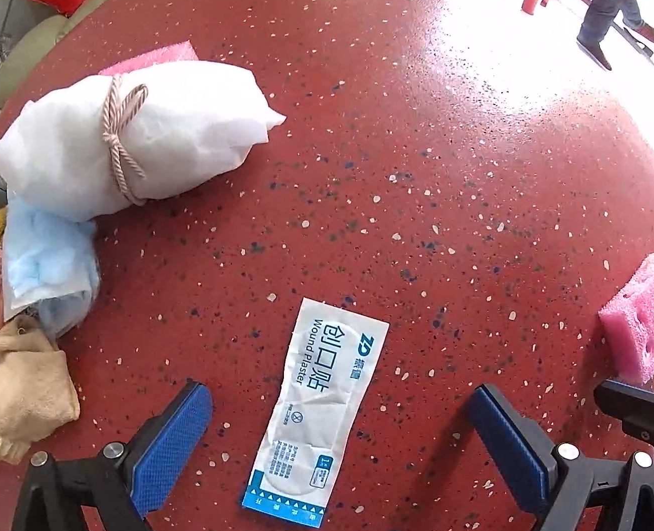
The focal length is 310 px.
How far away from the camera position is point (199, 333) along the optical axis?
126mm

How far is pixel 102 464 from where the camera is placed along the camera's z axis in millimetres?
52

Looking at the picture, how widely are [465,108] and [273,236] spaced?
12.6 centimetres

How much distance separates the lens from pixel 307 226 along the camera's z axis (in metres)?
0.133

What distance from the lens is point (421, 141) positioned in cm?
14.0

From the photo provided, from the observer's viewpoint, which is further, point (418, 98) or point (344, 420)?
point (418, 98)

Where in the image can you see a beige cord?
(111, 138)

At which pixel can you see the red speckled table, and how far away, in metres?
(437, 178), 0.136 metres

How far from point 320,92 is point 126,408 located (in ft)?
0.631

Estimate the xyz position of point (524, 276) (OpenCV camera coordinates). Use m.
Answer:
(0.093, 0.003, 0.125)

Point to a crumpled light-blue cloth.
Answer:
[46,264]

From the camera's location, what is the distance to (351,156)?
13.9 cm

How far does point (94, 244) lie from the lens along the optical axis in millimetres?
137

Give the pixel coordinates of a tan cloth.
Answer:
(11, 394)

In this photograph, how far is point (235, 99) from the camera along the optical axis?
0.356 feet

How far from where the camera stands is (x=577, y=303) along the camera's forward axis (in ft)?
0.395

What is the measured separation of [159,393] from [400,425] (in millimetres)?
111

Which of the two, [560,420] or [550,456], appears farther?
[560,420]

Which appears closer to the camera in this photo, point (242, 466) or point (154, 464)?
point (154, 464)

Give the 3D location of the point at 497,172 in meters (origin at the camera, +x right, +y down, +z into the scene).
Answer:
(0.085, -0.049, 0.135)

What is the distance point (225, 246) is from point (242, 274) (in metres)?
0.015

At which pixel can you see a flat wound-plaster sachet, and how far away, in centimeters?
(316, 409), 11.6 centimeters
